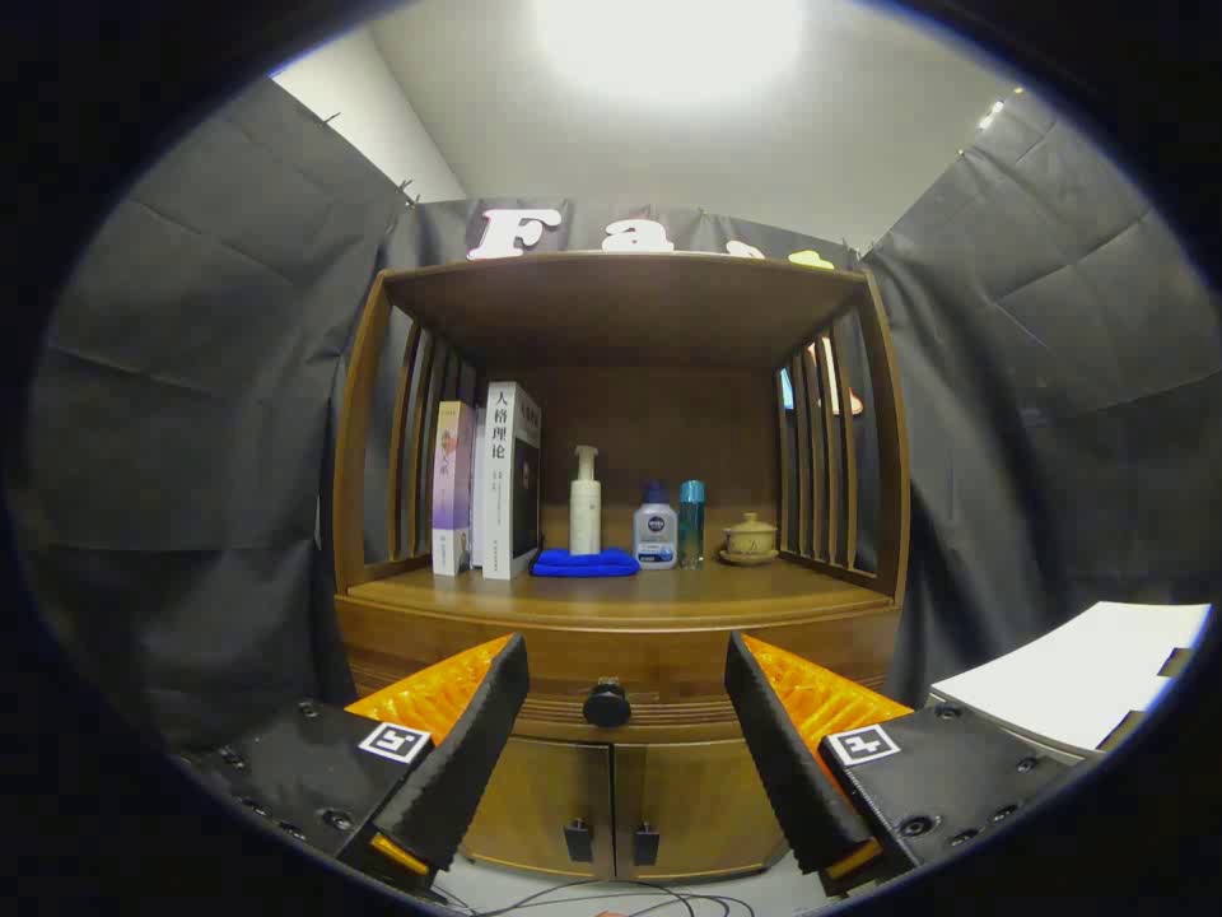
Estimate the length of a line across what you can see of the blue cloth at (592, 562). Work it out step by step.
Real span ≈ 13.3 cm
Edge pixels: (532, 562), (638, 562)
Span in pixels = 638 − 532 = 106 px
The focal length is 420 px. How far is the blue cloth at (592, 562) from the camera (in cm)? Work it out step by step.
Distance from the camera = focal length × real span / span in pixels = 420 × 13.3 / 106 = 52.7 cm
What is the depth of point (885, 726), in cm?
6.4
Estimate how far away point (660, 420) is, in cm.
70.0
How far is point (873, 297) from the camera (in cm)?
35.2
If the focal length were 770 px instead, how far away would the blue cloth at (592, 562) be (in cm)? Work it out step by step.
Distance from the camera = focal length × real span / span in pixels = 770 × 13.3 / 106 = 96.6 cm
